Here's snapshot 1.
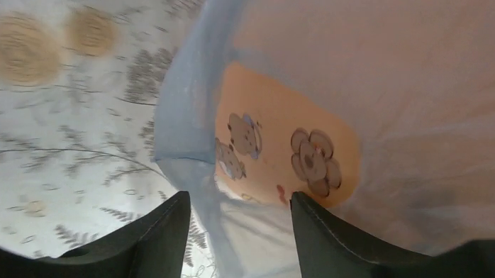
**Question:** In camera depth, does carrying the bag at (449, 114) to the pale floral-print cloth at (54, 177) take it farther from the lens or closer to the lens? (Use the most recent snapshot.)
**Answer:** farther

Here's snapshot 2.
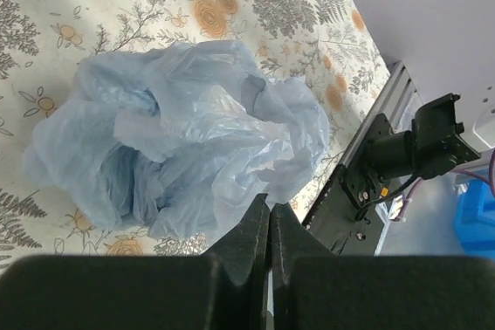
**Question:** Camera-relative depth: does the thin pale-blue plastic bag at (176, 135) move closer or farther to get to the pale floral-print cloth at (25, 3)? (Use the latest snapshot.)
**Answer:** farther

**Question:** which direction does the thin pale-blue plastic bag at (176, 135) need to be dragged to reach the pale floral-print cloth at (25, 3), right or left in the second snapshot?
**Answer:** left

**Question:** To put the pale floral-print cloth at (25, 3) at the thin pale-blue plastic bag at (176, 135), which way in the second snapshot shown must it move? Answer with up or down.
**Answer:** down

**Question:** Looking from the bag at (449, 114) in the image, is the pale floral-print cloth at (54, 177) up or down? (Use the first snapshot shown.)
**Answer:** down

